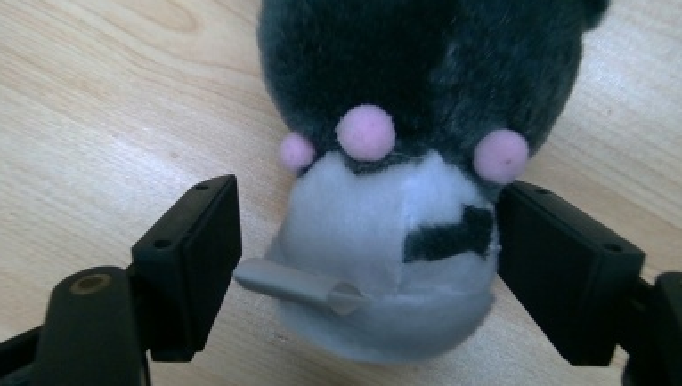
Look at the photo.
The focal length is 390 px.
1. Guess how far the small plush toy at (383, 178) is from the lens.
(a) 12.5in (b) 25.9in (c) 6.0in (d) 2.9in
(d)
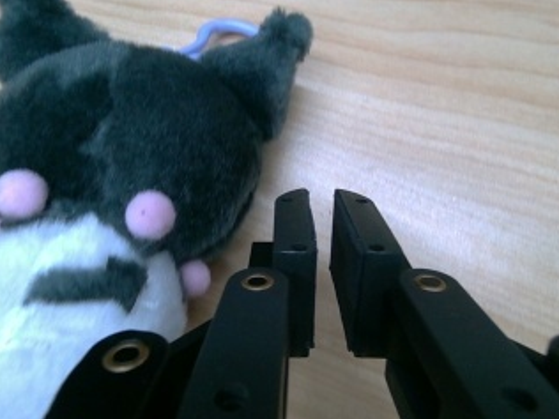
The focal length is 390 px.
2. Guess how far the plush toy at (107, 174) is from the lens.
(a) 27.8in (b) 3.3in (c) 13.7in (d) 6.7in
(b)
